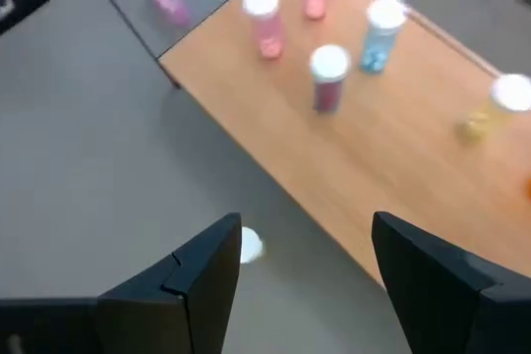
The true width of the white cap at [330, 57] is 0.026 m.
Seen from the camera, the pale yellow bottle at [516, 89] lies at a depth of 0.201 m.
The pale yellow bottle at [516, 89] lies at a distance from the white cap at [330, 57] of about 0.120 m.
